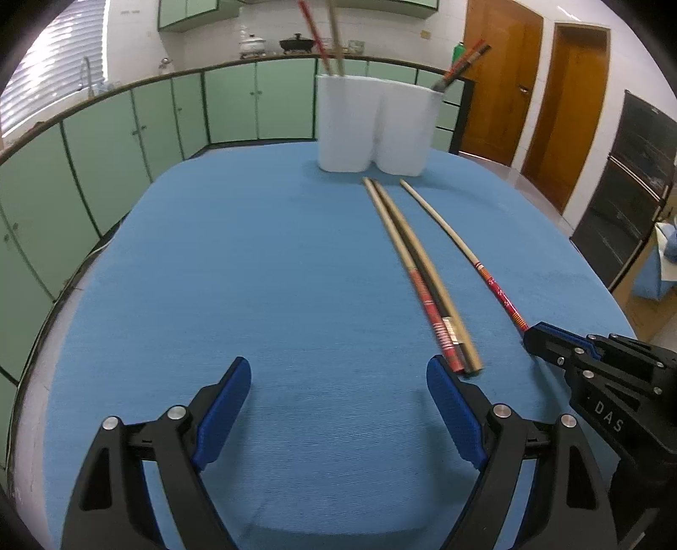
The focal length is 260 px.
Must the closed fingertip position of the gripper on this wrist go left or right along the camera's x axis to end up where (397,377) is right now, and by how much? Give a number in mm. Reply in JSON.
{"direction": "right", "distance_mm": 32}

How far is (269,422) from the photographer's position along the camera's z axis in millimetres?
110

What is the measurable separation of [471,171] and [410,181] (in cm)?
16.8

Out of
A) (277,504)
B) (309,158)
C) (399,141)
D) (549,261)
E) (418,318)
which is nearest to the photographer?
(277,504)

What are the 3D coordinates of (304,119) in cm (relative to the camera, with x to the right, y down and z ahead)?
(-26.2, -130.0, 168.4)

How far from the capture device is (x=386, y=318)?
0.156 m

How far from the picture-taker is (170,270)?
0.560 feet

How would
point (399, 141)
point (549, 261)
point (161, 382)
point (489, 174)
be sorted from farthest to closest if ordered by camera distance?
point (489, 174) → point (399, 141) → point (549, 261) → point (161, 382)

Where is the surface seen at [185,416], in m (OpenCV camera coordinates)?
(-0.049, 0.041, 0.066)

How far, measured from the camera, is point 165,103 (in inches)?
42.09

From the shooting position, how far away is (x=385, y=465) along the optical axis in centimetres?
9.9

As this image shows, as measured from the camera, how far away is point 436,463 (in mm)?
99

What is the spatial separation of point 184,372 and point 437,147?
86.54 inches

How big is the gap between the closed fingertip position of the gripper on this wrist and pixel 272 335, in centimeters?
4.0

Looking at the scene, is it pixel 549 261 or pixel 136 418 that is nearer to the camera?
pixel 136 418

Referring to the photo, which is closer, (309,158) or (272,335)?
(272,335)

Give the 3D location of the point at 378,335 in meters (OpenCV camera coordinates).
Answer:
(0.023, 0.028, 0.148)

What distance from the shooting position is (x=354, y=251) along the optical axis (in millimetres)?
197

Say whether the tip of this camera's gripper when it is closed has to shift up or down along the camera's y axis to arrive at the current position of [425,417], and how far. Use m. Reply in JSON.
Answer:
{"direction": "down", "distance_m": 0.032}

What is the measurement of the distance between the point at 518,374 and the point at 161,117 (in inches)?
75.93

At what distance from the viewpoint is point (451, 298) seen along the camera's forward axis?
171 millimetres

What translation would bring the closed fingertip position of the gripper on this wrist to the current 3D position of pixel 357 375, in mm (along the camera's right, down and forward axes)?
(10, 11, 0)

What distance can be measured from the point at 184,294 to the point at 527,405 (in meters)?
0.236

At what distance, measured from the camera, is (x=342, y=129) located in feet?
0.829

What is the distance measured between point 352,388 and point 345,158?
259 millimetres

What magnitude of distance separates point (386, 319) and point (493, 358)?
7.6cm

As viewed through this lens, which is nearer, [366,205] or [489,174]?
[366,205]
